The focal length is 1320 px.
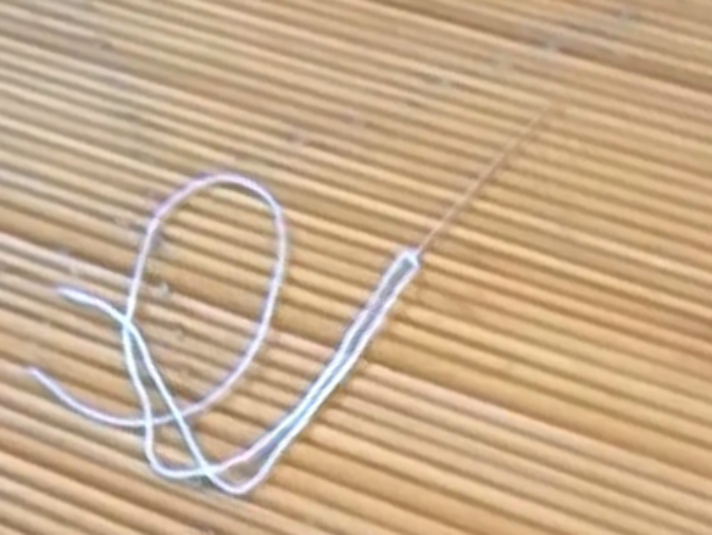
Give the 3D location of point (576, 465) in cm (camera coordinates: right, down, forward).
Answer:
(4.9, 4.4, 29.2)

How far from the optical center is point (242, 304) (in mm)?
329

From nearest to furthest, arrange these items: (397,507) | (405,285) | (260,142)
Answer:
(397,507)
(405,285)
(260,142)

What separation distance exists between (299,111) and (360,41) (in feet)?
0.096

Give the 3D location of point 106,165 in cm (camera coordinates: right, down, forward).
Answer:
(-6.6, -2.7, 35.5)

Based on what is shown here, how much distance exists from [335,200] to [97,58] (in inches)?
3.40

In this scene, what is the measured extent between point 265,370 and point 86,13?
0.132 m

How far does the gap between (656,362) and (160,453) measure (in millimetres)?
116

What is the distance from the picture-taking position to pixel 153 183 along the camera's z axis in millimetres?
351

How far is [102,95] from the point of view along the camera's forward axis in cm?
36.9

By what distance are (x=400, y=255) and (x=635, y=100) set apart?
78 mm

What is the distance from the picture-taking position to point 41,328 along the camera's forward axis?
0.330 metres

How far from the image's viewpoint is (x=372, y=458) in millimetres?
300

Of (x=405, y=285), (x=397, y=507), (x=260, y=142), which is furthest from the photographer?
(x=260, y=142)

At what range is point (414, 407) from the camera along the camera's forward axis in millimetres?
306

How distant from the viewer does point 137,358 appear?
1.053 ft

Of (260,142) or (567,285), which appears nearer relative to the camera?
(567,285)

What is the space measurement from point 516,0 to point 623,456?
0.464 feet

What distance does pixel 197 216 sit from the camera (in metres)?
0.343

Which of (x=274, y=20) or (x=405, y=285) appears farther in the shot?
(x=274, y=20)

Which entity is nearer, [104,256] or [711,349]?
[711,349]

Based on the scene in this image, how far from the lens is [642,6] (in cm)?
36.3

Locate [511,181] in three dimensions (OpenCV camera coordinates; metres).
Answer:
(0.040, -0.022, 0.339)
